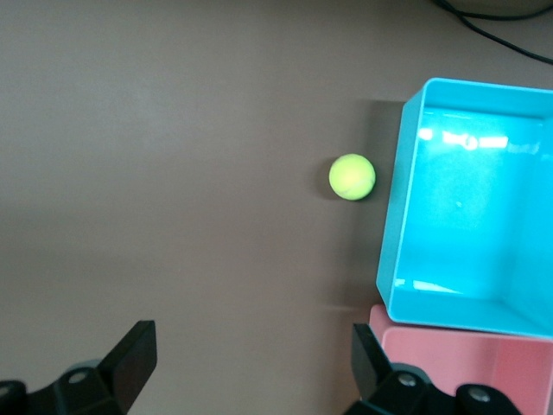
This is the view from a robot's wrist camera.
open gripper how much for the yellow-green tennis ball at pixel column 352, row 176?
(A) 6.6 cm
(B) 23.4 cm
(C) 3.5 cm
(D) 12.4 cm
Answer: (A)
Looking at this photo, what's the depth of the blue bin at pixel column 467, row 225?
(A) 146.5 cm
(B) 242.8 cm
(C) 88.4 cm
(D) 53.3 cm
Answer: (D)
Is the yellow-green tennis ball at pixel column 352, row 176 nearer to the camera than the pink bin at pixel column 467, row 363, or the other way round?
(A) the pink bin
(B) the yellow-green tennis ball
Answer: (B)
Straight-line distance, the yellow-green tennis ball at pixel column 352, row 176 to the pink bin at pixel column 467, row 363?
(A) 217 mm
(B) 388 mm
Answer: (B)
